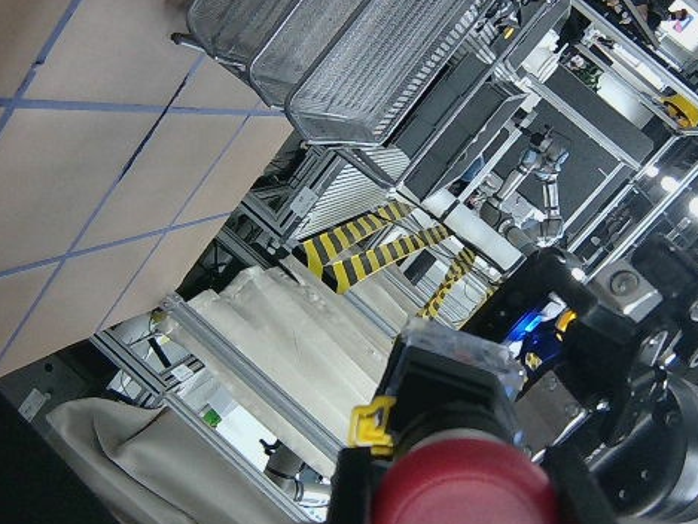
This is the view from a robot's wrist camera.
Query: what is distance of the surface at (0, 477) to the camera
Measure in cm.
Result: It's about 151.2 cm away.
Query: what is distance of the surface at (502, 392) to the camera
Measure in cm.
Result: It's about 17.6 cm away.
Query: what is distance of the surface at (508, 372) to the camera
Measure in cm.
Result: It's about 18.2 cm away.
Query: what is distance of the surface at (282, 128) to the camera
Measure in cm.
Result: It's about 123.2 cm away.
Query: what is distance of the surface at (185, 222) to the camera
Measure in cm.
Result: It's about 118.8 cm away.
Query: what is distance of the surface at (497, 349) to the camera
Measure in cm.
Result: It's about 20.2 cm away.
